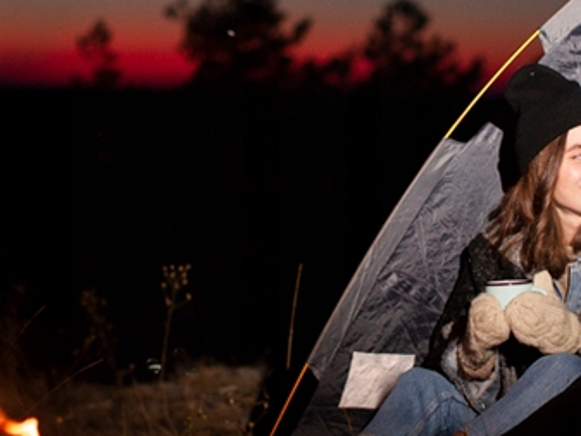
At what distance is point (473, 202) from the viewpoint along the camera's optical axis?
13.4 feet

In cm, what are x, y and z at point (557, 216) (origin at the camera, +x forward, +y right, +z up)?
(369, 94, 1)

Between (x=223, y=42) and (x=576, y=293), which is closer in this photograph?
(x=576, y=293)

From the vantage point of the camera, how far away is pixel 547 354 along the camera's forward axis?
340cm

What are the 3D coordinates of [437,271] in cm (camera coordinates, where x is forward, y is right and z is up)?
(410, 57, -21)

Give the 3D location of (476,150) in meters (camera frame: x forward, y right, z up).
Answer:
(4.02, 0.71, 0.26)

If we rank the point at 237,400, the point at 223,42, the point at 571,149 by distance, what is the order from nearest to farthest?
the point at 571,149, the point at 237,400, the point at 223,42

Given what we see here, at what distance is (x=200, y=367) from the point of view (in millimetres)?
6153

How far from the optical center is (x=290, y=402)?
4016mm

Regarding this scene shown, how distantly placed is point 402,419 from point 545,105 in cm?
118

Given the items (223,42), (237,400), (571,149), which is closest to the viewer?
(571,149)

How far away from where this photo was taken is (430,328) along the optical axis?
4.10 meters

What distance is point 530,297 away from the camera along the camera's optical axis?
3384mm

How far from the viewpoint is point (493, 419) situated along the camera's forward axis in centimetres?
332

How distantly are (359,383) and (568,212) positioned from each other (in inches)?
40.5

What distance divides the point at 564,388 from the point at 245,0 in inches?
449

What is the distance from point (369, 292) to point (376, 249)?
17 centimetres

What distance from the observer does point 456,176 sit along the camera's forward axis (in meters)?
4.04

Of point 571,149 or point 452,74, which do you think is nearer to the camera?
point 571,149

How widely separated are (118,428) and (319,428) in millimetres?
1307

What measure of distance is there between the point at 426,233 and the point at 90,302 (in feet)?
6.73

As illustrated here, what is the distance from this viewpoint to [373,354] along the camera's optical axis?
406 centimetres
